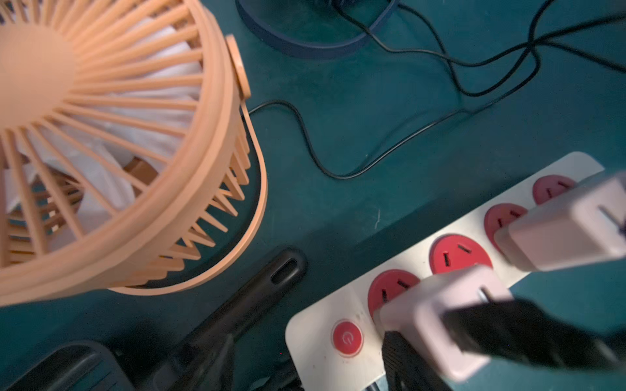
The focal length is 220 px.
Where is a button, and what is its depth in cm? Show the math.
Position in the image: (346, 333)
Edges: (332, 338), (362, 338)
Apparent size = 362 - 332 = 30 px
Actual size ≈ 1.8 cm
Distance = focal length × actual size / apparent size = 220 × 1.8 / 30 = 13.2 cm
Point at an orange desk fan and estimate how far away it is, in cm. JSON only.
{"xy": [125, 150], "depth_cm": 7.9}
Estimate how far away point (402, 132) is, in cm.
18.4
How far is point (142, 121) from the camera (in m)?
0.077
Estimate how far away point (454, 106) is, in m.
0.194
